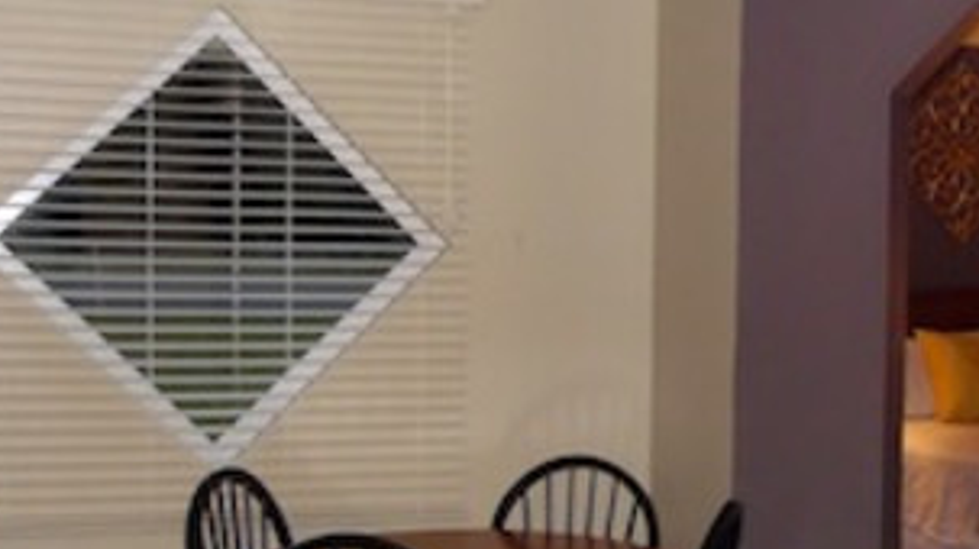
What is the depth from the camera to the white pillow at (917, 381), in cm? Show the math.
Opposite edges: (919, 332), (918, 420)
True size parallel to the image plane ≈ 34.1 cm
Size in the image = √((919 − 918)² + (420 − 332)²) = 88 px
Focal length ≈ 2010 px
Distance from the camera = focal length × true size ÷ size in the image = 2010 × 34.1 ÷ 88 = 778.9 cm
